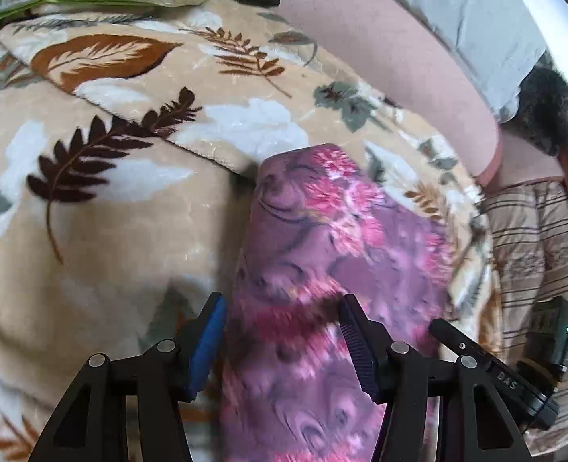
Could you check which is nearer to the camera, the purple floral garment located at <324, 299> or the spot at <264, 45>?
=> The closer one is the purple floral garment located at <324, 299>.
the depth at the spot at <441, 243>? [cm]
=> Maybe 22 cm.
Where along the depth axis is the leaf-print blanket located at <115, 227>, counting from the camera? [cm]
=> It's about 13 cm away.
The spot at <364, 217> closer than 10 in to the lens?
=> Yes
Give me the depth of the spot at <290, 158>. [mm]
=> Close to 142 mm.
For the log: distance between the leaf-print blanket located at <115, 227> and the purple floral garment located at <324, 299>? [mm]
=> roughly 131 mm
